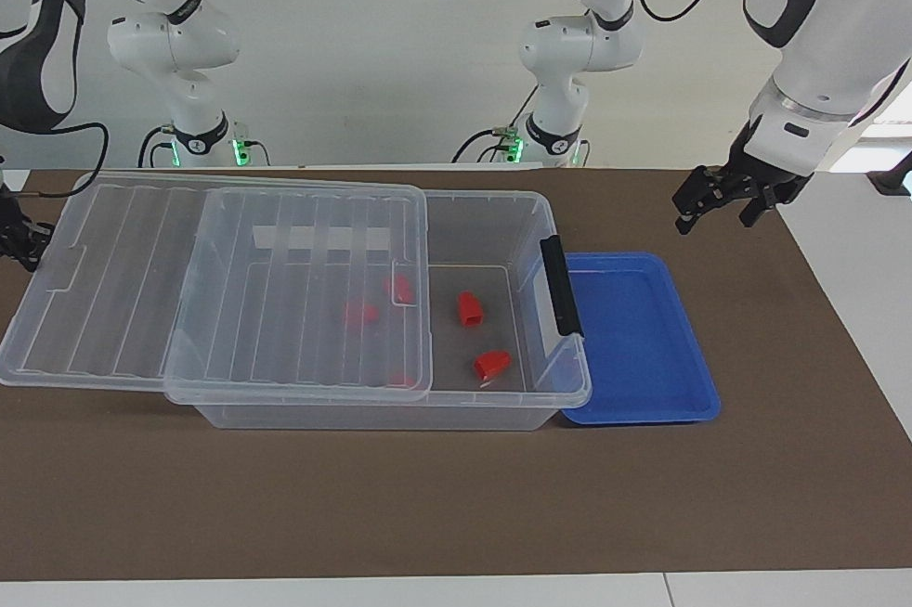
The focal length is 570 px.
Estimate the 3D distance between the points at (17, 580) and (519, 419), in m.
0.76
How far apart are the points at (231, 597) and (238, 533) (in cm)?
8.1
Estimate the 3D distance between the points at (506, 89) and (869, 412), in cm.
128.8
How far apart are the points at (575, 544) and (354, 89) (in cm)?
145.0
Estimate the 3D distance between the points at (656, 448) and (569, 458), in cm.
13.9
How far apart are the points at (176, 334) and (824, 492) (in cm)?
99.1
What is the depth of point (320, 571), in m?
0.79
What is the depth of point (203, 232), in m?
0.91
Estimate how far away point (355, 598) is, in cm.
76.8
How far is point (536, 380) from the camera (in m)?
0.95
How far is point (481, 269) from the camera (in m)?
1.10
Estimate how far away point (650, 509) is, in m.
0.84
